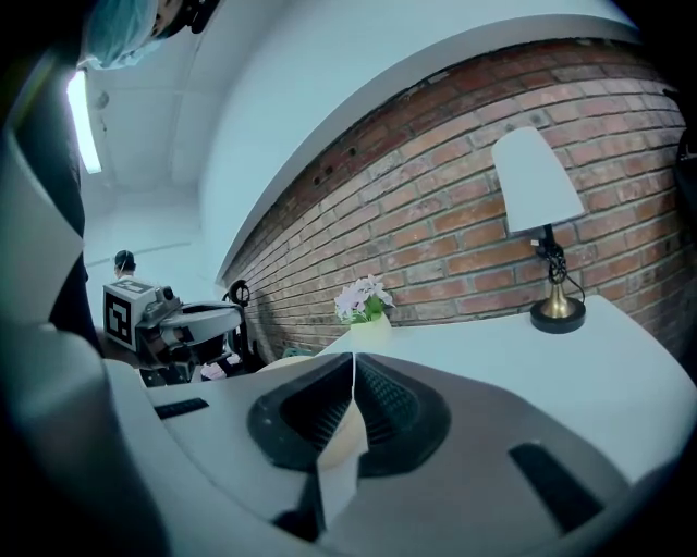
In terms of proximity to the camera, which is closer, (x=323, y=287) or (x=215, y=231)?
(x=323, y=287)

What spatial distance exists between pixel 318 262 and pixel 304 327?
44.7cm

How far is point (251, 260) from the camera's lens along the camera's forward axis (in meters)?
1.231

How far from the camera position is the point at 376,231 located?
0.521 m

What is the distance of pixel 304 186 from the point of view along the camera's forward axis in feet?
2.209

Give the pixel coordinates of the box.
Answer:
(283, 361)

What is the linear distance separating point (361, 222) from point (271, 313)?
1050 millimetres

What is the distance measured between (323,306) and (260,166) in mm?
724

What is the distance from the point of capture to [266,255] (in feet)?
3.375

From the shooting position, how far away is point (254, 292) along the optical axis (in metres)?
1.344

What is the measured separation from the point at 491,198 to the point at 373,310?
433mm

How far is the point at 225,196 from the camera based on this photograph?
0.982 metres

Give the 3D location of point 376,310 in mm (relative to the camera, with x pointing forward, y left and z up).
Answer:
(461, -69, -101)

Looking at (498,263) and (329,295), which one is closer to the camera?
(498,263)

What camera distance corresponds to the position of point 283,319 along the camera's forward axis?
1083mm

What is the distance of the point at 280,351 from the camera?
4.300ft

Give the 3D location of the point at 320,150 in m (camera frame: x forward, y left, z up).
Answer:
(0.513, 0.116, 0.461)

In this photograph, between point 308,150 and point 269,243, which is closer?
point 308,150
